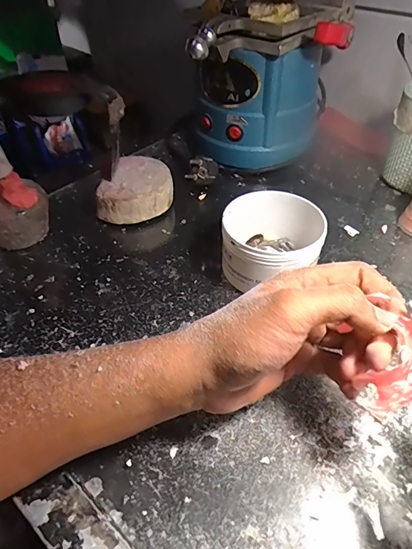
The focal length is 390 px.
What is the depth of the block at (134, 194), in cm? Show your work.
Opposite edges: (95, 191), (173, 191)
True span ≈ 9.2 cm
Span in pixels = 173 - 95 = 78 px
Depth = focal length * true span / span in pixels = 390 * 9.2 / 78 = 46.0 cm
